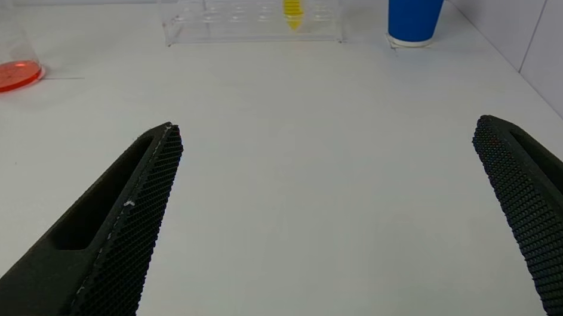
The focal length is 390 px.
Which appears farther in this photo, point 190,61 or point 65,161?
point 190,61

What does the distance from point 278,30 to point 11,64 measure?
31.4 centimetres

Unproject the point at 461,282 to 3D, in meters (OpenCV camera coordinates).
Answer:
(0.110, 0.076, 0.234)

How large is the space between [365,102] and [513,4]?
22.9 centimetres

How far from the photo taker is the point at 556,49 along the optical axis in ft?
1.202

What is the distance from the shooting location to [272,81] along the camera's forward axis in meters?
0.435

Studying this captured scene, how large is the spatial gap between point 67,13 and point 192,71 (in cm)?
32.8

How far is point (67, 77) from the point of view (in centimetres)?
46.1

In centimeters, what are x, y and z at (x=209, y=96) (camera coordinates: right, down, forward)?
(-7.6, -6.6, 41.7)

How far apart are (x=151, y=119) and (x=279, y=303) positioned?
23.6 cm

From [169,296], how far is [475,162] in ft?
0.839

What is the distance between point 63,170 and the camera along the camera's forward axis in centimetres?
33.4

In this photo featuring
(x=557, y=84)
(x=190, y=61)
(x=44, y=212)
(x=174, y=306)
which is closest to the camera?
(x=174, y=306)

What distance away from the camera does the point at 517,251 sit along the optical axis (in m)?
0.248

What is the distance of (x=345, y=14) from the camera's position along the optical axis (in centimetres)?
59.0

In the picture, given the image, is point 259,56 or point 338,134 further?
point 259,56

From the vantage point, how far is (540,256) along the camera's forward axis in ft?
0.287

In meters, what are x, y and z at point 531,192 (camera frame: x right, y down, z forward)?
(0.060, 0.008, 0.091)

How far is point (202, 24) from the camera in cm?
53.5

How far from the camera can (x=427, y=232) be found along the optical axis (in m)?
0.265

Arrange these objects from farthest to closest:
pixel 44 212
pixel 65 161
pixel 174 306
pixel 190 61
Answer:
1. pixel 190 61
2. pixel 65 161
3. pixel 44 212
4. pixel 174 306

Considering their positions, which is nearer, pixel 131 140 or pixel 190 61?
pixel 131 140

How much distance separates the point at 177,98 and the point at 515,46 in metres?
0.390
